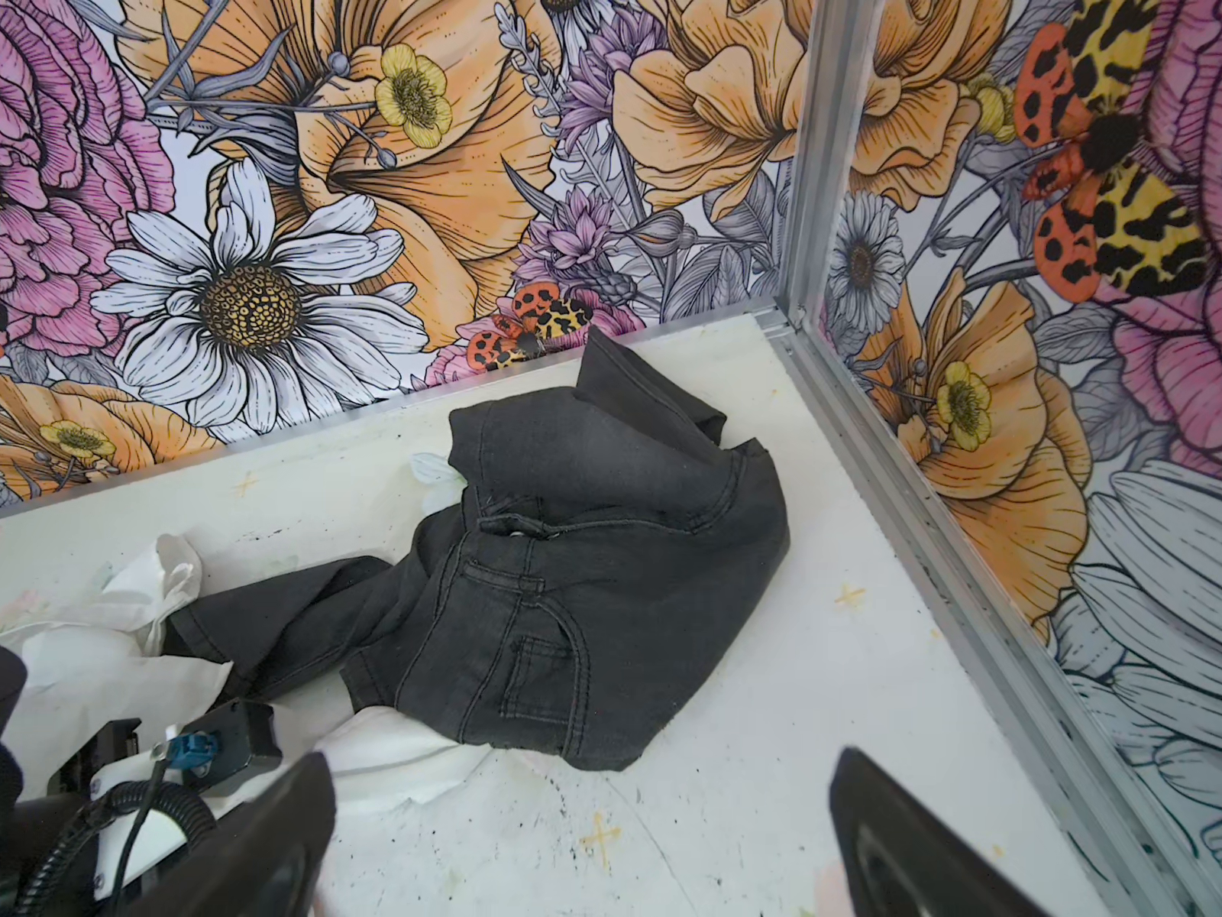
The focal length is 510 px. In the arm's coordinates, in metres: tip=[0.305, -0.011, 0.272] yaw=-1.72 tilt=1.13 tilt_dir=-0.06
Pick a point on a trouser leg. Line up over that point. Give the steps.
Trouser leg: at (306, 613)
Spot straight below the gripper: (659, 867)
Error right in the image ≈ -0.266 m
Error up in the image ≈ 0.160 m
Image right, in the arm's axes = (cos(yaw), sin(yaw)) = (cos(-1.72), sin(-1.72)) = (-0.149, -0.989)
Image up, in the arm's axes = (-sin(yaw), cos(yaw)) = (0.989, -0.149)
Move = error right × image right + error up × image up = -0.266 × (-0.149, -0.989) + 0.160 × (0.989, -0.149) = (0.198, 0.239) m
Target = tip + move = (0.305, -0.011) + (0.198, 0.239) = (0.503, 0.228) m
Distance to move = √(0.198² + 0.239²) = 0.310 m
Lined up before the move (within 0.02 m)? 0.310 ≥ 0.02, so no
